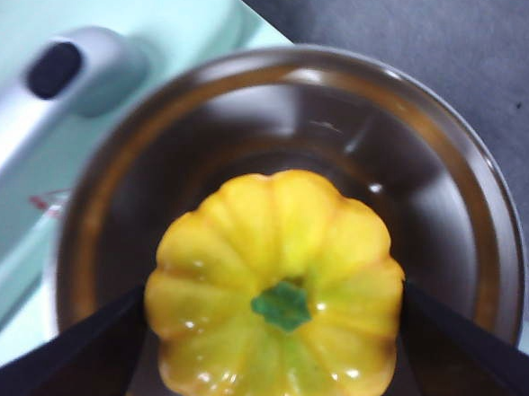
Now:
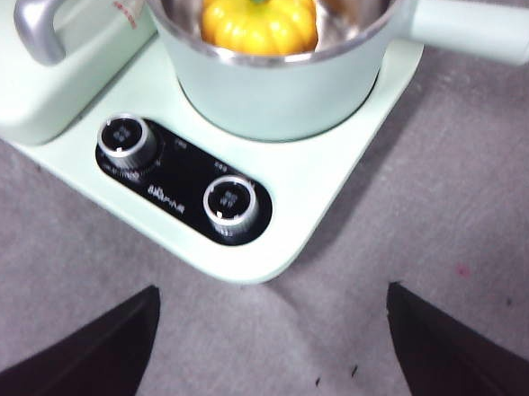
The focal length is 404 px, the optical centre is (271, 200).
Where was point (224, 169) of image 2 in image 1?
out of view
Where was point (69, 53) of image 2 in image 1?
out of view
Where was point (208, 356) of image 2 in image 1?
out of view
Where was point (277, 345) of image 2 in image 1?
out of view
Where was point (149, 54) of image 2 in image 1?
hidden
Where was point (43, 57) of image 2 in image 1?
out of view
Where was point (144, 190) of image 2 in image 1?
out of view
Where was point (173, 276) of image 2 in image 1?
out of view
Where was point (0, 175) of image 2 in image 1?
out of view
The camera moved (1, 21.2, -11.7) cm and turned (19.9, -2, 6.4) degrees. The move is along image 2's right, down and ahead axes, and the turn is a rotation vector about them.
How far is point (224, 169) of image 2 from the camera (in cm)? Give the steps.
Match in image 1: out of view, so can't triangulate
Depth by eye ≈ 27.6 cm
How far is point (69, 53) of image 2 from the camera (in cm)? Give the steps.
Match in image 1: out of view, so can't triangulate
Depth by eye ≈ 27.1 cm
